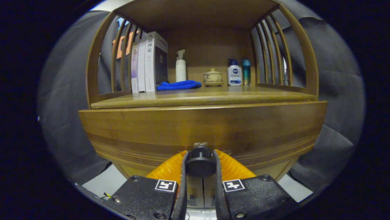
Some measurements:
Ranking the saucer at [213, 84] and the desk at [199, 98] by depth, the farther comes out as the saucer.
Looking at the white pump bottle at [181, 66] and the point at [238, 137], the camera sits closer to the point at [238, 137].
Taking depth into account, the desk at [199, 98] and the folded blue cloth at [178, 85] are twenty-two centimetres apart.
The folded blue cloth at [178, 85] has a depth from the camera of thirty-seven centimetres.
